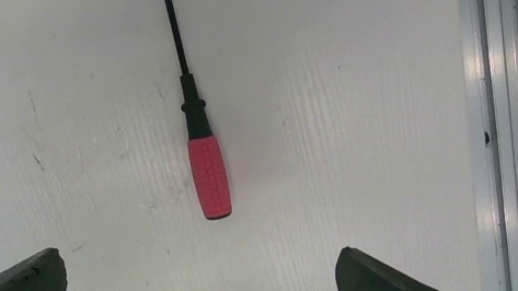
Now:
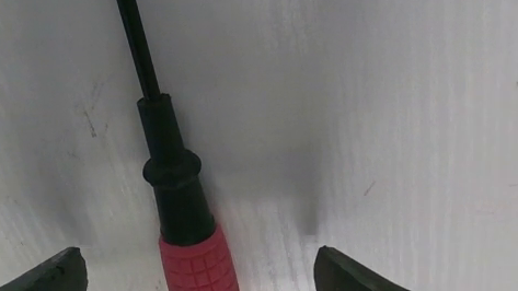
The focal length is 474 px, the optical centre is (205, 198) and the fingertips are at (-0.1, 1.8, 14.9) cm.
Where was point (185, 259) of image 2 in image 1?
[199, 144]
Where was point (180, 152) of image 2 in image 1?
[197, 100]
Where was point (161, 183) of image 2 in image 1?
[188, 110]
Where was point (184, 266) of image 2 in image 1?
[198, 148]
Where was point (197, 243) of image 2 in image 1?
[205, 137]
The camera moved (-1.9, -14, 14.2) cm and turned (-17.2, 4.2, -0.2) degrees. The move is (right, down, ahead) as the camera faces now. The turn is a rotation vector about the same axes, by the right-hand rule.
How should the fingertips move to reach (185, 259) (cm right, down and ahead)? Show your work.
Same point in image 1: (199, 144)
Lens distortion: small
Corrected for the turn = (199, 144) rotated by (17.2, -4.2, 0.2) degrees = (162, -11)
Parallax in y = -11 - 259 = -270 px
Pixels from centre = -11 - 198 = -209 px
Depth = (focal length · move down - pixels from centre · move ahead) / parallax = (474 · (-14) - (-209) · 14.2) / (-270) = (-6636 - (-2967.8)) / (-270) = -3668.2 / (-270) = 13.6 cm
Right of the camera = (x - centre x) · depth / focal length = (185 - 205) · 13.6 / 474 = -0.6 cm
Down from the camera = (y - centre y) · depth / focal length = (259 - 198) · 13.6 / 474 = 1.8 cm
Offset = (right, down, depth) - fingertips = (-0.6, 1.8, 13.6) - (-0.1, 1.8, 14.9) = (-0.5, 0.0, -1.3) cm
Would the fingertips close on that exact spot? maybe
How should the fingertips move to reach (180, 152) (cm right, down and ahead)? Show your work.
Same point in image 1: (197, 100)
Lens distortion: small
Corrected for the turn = (197, 100) rotated by (17.2, -4.2, 0.2) degrees = (159, -64)
Parallax in y = -64 - 152 = -216 px
Pixels from centre = -64 - 198 = -262 px
Depth = (focal length · move down - pixels from centre · move ahead) / parallax = (474 · (-14) - (-262) · 14.2) / (-216) = (-6636 - (-3720.4)) / (-216) = -2915.6 / (-216) = 13.5 cm
Right of the camera = (x - centre x) · depth / focal length = (180 - 205) · 13.5 / 474 = -0.7 cm
Down from the camera = (y - centre y) · depth / focal length = (152 - 198) · 13.5 / 474 = -1.3 cm
Offset = (right, down, depth) - fingertips = (-0.7, -1.3, 13.5) - (-0.1, 1.8, 14.9) = (-0.6, -3.1, -1.4) cm
Would the fingertips close on that exact spot? no
